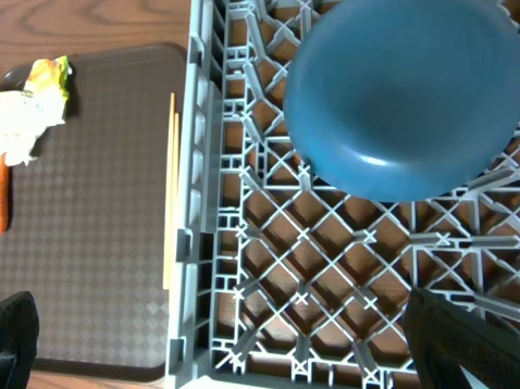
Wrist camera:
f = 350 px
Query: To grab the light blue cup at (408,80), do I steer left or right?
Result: right
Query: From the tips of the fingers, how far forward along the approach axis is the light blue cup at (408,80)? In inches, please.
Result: 8.4
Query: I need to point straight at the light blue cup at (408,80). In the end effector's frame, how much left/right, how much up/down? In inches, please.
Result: 5.6 to the right; 1.4 up
